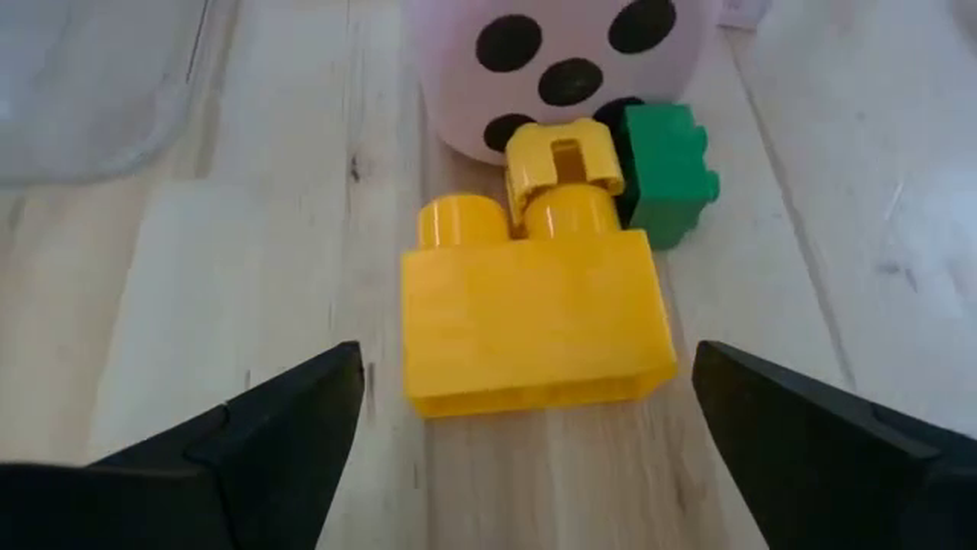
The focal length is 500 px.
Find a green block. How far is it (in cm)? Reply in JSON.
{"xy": [670, 168], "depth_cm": 13.3}
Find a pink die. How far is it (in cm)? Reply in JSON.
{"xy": [565, 61], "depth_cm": 12.7}
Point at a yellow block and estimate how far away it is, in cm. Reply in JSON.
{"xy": [533, 306], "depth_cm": 11.8}
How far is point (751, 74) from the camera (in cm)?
18.8
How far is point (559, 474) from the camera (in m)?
0.132
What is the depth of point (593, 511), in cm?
12.8
